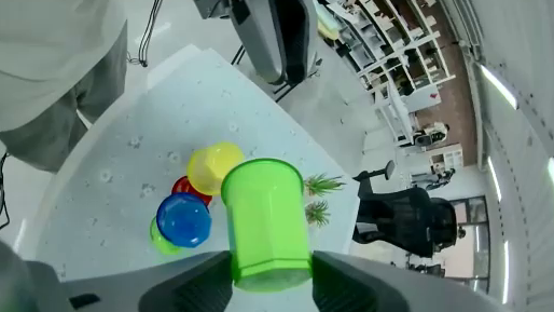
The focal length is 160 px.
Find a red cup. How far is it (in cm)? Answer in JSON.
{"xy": [182, 185], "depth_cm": 26.9}
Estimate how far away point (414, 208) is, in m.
0.748
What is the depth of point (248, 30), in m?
0.103
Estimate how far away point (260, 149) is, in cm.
39.4
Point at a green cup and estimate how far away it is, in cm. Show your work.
Position in the image: (262, 191)
Endpoints: (229, 229), (305, 221)
Apparent size = √((305 - 229)² + (229 - 221)²) = 76 px
Physical size ≈ 5.2 cm
Depth = focal length × physical size / apparent size = 160 × 5.2 / 76 = 10.9 cm
